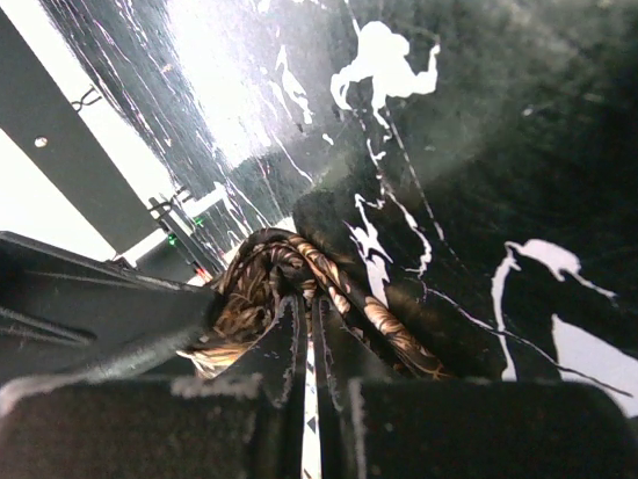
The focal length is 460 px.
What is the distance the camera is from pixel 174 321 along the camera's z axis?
0.411 ft

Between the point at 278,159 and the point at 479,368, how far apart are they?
0.063 m

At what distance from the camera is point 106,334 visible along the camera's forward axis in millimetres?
127

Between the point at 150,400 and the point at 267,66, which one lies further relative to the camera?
the point at 267,66

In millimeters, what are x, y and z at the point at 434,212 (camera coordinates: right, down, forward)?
(17, -4, 67)

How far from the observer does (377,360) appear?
0.089m

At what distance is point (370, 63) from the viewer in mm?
56

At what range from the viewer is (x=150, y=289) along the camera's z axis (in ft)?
0.436

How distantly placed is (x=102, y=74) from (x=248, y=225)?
0.152 metres

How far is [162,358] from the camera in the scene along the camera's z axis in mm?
127

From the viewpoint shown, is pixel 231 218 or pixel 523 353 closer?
pixel 523 353

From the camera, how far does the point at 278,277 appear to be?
142 millimetres

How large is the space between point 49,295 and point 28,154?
0.261 meters

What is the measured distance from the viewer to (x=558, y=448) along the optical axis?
32 millimetres

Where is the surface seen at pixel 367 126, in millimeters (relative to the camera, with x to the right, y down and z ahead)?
(7, -16, 66)

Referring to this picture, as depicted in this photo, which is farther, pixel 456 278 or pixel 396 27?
pixel 456 278

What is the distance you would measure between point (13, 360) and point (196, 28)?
0.344 feet
